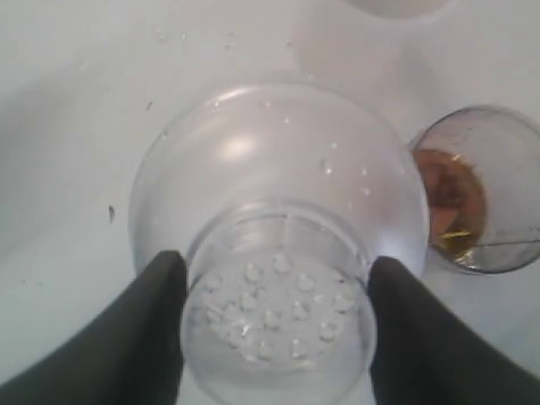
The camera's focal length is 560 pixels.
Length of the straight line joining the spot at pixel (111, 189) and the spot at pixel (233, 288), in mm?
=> 345
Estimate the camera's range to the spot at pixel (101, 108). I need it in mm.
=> 431
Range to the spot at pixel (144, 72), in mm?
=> 437
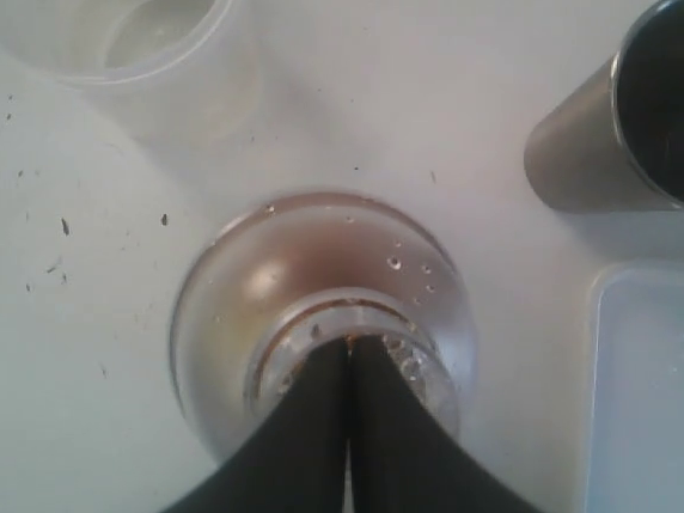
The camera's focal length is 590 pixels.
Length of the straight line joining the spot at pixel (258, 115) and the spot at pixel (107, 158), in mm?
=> 84
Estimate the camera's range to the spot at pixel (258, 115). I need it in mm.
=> 320
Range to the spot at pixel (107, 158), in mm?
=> 315
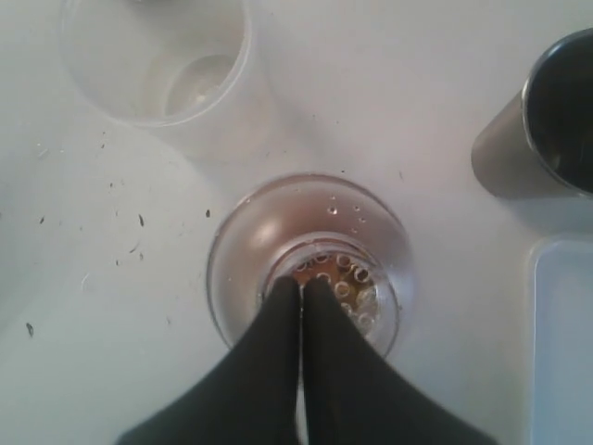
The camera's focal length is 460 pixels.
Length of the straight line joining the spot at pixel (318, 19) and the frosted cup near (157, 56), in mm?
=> 130
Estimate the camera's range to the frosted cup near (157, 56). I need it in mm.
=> 341
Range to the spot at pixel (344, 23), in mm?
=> 368
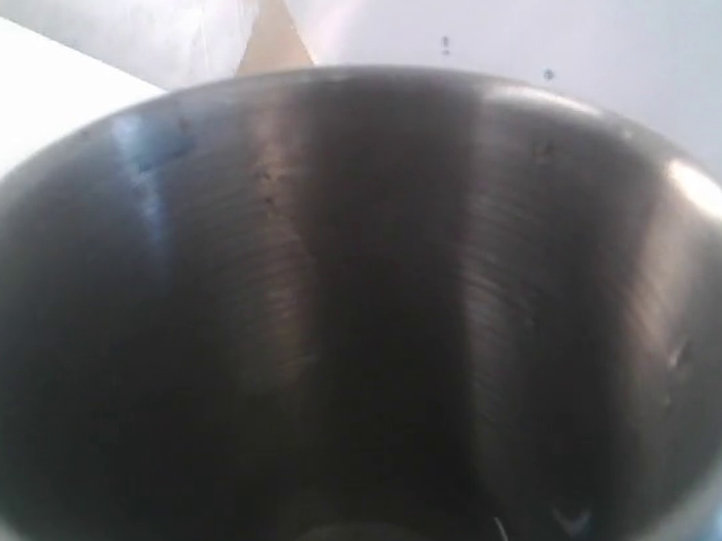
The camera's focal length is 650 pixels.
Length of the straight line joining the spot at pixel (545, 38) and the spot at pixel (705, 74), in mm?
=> 82
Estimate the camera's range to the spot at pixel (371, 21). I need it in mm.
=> 430
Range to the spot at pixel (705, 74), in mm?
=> 317
